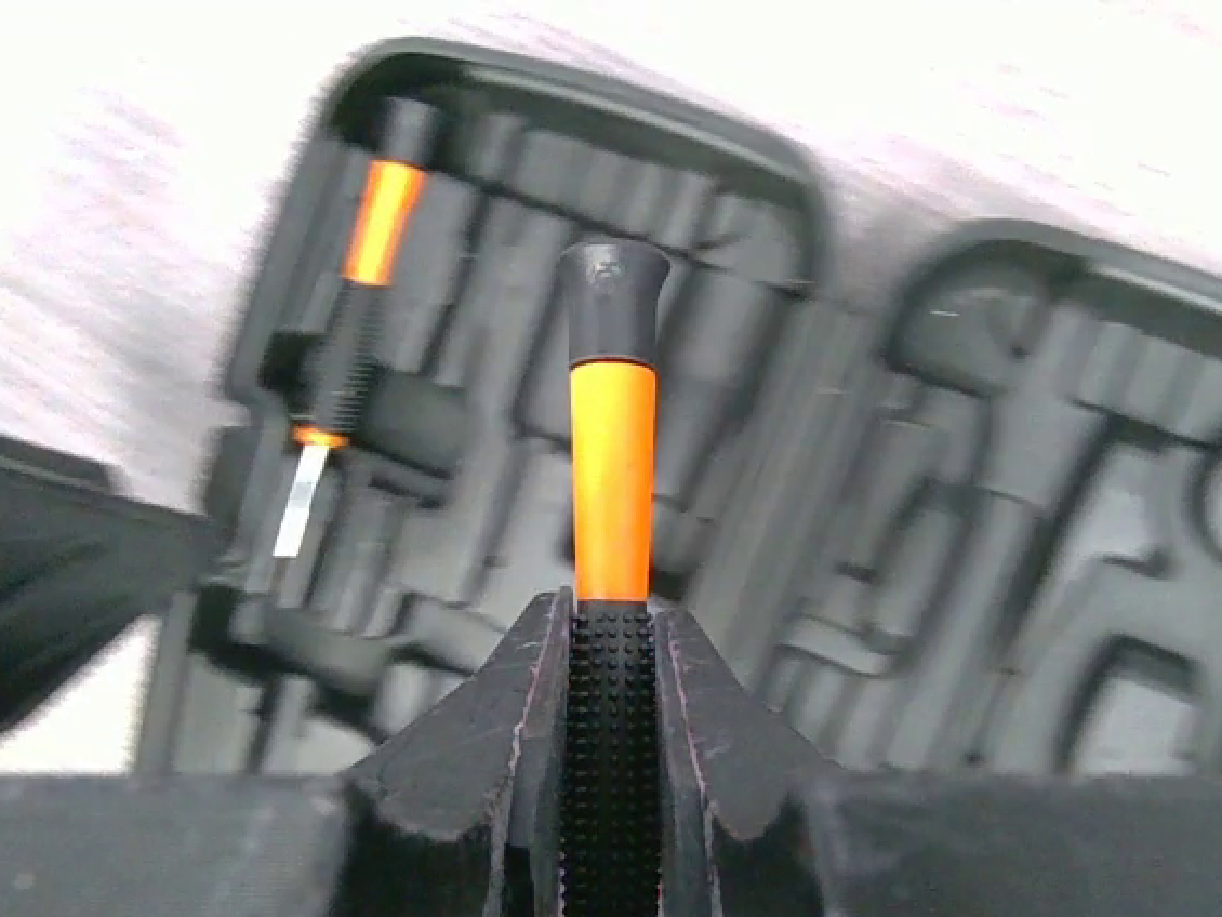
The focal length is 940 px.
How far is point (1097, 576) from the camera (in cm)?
24.3
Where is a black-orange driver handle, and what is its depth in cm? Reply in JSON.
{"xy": [611, 275], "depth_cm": 12.7}
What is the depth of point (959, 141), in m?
0.239
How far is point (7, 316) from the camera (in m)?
0.304
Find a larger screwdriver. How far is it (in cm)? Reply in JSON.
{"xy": [342, 357], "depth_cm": 25.4}
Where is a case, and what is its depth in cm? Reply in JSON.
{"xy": [1095, 517], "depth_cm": 24.1}
